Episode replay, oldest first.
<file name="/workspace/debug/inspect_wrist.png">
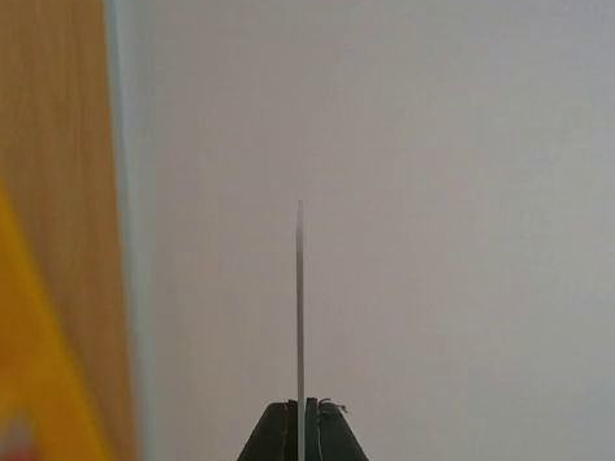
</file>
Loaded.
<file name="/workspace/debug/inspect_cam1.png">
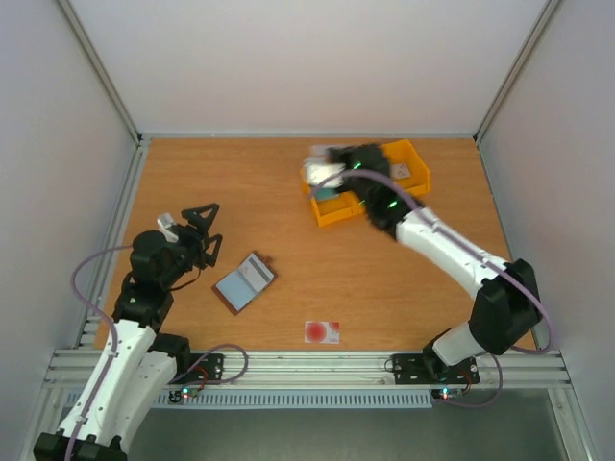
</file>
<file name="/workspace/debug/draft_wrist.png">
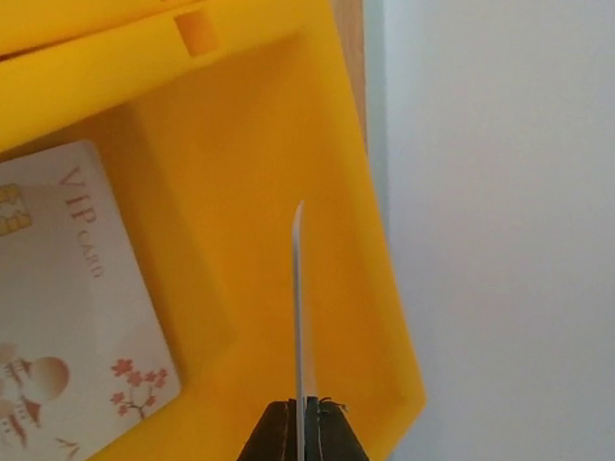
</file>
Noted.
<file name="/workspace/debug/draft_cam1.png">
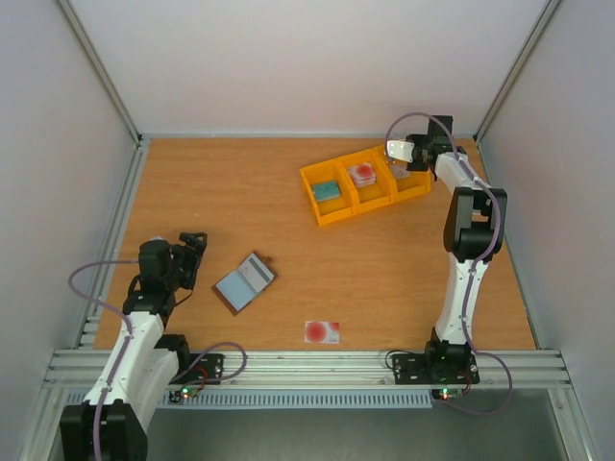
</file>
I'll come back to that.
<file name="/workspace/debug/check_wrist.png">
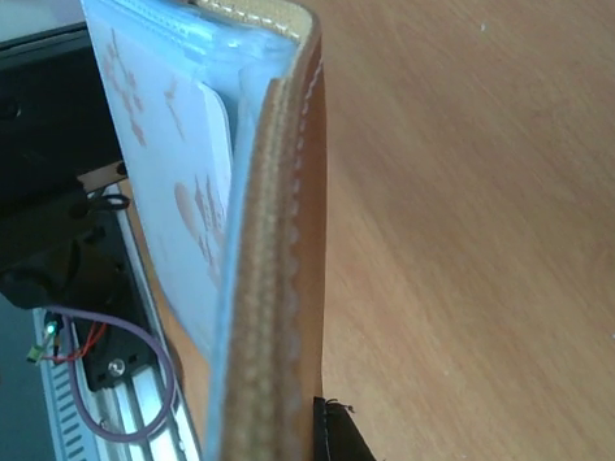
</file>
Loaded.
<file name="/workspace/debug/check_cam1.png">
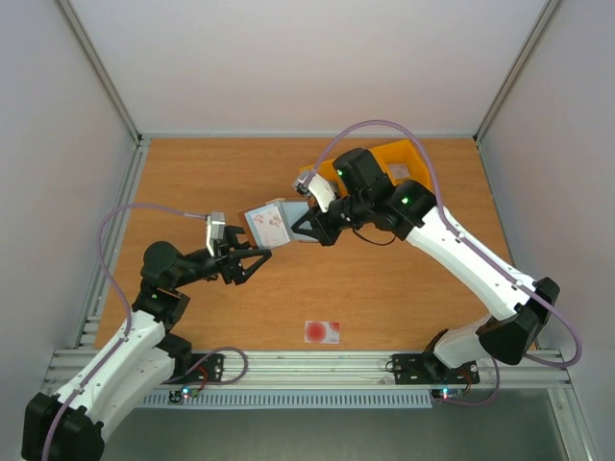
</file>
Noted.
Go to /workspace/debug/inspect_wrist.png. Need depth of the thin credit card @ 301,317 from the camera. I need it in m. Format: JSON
{"answer_m": 0.457}

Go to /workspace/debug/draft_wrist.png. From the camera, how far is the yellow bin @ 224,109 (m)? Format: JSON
{"answer_m": 0.125}

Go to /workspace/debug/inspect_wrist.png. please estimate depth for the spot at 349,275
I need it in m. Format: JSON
{"answer_m": 0.444}

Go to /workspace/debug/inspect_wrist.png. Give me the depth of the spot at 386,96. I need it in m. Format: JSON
{"answer_m": 0.429}

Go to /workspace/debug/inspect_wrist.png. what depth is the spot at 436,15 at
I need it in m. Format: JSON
{"answer_m": 0.415}

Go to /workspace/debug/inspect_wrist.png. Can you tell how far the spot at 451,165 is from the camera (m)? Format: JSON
{"answer_m": 0.414}

